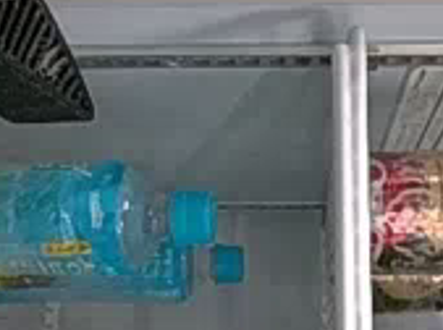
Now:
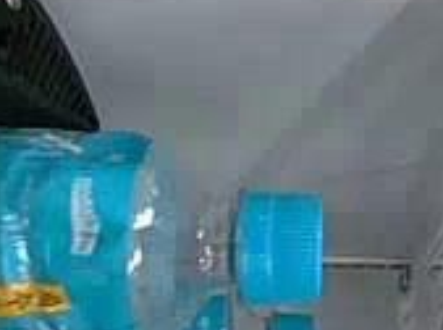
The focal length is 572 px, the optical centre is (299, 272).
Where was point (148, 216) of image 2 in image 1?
[126, 205]
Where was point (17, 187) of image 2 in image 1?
[66, 197]
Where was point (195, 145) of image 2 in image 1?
[157, 138]
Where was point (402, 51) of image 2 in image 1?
[270, 93]
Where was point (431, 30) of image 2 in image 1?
[282, 85]
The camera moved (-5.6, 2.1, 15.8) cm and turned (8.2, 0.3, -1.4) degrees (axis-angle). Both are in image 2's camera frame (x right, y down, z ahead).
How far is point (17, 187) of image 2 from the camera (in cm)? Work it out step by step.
Same point in image 1: (66, 197)
Lens distortion: small
Corrected for the turn = (66, 197) rotated by (-8.2, -0.3, 1.4) degrees = (66, 274)
Parallax in y = 274 − 187 = 87 px
Pixels from centre = 274 − 272 = 2 px
Depth = (focal length × move down − pixels from centre × move ahead) / parallax = (572 × 2.1 − 2 × 15.8) / 87 = (1201.2 − 31.6) / 87 = 1169.6 / 87 = 13.4 cm
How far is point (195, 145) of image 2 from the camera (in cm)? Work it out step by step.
Same point in image 1: (157, 138)
Lens distortion: small
Corrected for the turn = (157, 138) rotated by (-8.2, -0.3, 1.4) degrees = (159, 219)
Parallax in y = 219 − 145 = 74 px
Pixels from centre = 219 − 272 = -53 px
Depth = (focal length × move down − pixels from centre × move ahead) / parallax = (572 × 2.1 − (-53) × 15.8) / 74 = (1201.2 − (-837.4)) / 74 = 2038.6 / 74 = 27.5 cm
